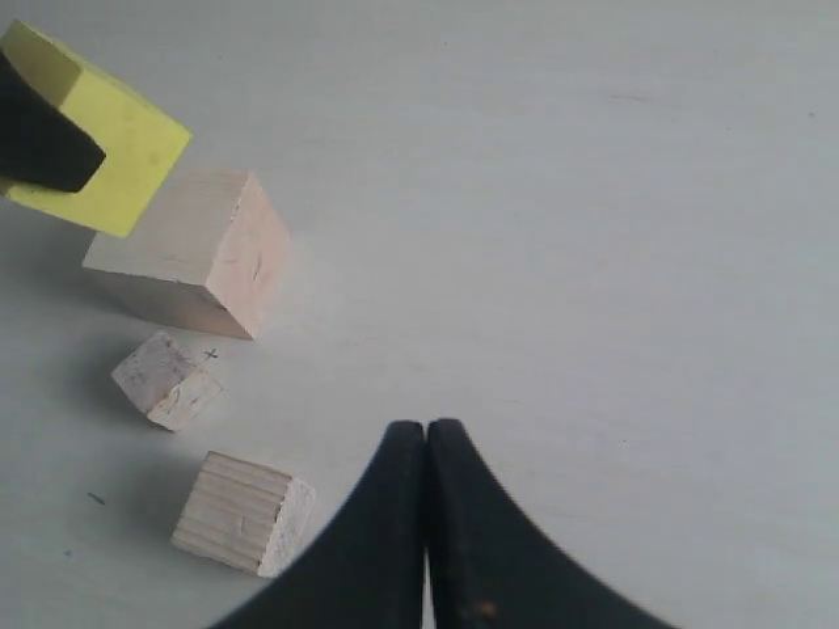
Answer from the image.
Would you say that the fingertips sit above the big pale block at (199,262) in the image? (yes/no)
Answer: No.
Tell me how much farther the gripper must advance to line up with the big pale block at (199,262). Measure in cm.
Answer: 24.5 cm.
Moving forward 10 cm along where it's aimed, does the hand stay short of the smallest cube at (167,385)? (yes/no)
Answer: Yes.
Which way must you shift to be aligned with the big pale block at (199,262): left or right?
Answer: Left.
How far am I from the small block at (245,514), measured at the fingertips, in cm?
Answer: 24.2 cm.
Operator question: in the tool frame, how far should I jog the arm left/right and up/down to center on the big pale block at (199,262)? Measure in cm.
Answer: 12.0 cm to the left; 3.9 cm down.
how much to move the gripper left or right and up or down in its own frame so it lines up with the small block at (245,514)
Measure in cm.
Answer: 8.7 cm to the left; 14.9 cm down.
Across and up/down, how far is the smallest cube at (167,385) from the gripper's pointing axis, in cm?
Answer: 14.4 cm to the left; 11.0 cm down.
